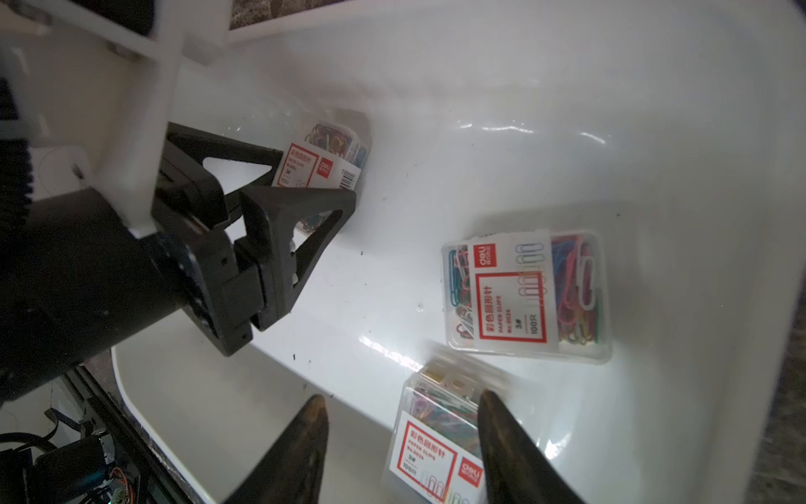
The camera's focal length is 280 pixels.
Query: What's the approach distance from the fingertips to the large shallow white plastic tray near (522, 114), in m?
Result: 0.091 m
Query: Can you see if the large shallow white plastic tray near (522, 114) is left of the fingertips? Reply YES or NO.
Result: NO
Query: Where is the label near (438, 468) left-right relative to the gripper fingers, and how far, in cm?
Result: Right 1.7 cm
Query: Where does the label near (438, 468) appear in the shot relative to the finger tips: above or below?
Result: Below
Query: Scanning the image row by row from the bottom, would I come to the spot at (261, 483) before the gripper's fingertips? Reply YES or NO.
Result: YES
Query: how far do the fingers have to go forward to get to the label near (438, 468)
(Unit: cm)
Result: 1.9 cm
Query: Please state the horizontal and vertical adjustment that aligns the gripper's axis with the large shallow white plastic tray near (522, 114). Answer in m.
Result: Right 0.058 m, then up 0.082 m
